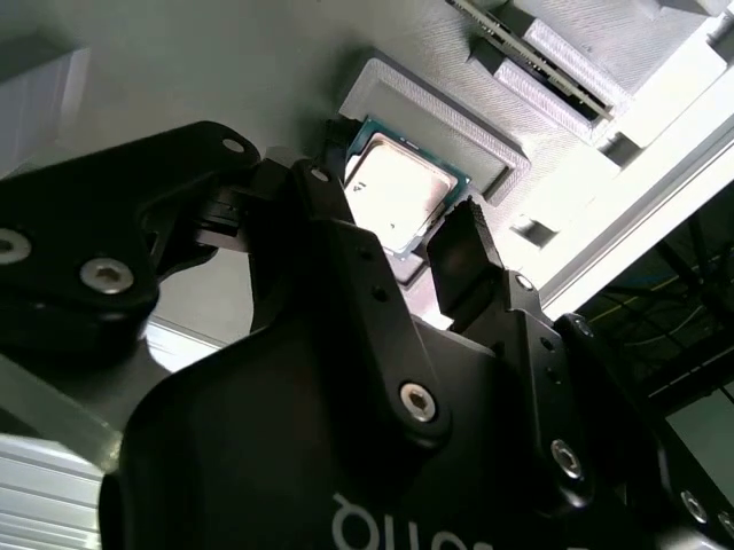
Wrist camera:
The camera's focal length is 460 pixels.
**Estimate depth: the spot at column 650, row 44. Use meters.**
0.128 meters or so.

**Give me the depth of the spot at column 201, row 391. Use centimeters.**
Close to 6.4 centimeters.

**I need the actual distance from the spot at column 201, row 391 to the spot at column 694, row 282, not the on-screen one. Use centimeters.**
Roughly 102.5 centimeters.

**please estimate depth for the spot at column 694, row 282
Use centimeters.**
85.6 centimeters or so.

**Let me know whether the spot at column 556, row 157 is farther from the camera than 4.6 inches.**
yes

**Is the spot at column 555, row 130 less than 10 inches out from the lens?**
yes

